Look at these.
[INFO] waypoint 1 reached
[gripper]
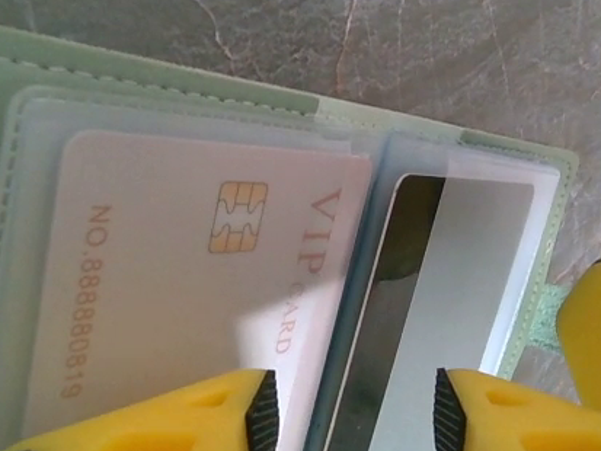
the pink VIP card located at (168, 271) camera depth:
8.4 centimetres
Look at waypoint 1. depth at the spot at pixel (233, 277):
9.1 centimetres
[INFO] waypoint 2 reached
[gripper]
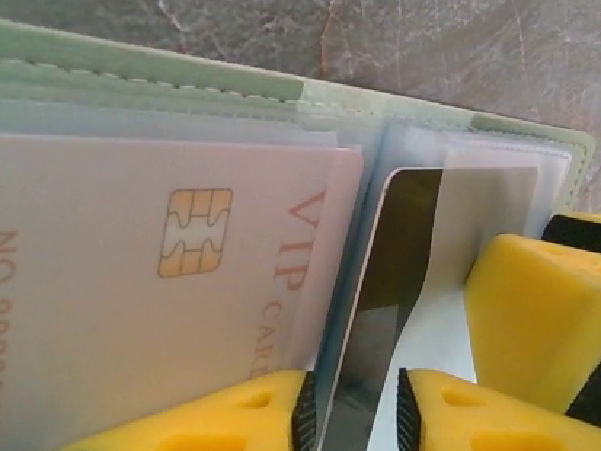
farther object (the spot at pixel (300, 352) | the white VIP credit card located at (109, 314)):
The spot at pixel (300, 352)
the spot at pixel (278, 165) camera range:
7.6 centimetres
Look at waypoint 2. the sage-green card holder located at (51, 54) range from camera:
5.8 centimetres
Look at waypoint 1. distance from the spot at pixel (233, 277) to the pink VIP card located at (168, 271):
1.1 centimetres
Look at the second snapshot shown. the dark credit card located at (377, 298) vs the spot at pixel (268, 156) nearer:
The spot at pixel (268, 156)
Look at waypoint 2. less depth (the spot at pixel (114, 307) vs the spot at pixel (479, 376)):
The spot at pixel (114, 307)
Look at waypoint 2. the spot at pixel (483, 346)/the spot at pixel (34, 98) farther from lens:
The spot at pixel (483, 346)
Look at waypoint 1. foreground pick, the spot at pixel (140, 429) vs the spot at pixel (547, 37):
The spot at pixel (140, 429)
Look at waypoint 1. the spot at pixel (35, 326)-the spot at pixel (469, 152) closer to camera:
The spot at pixel (35, 326)
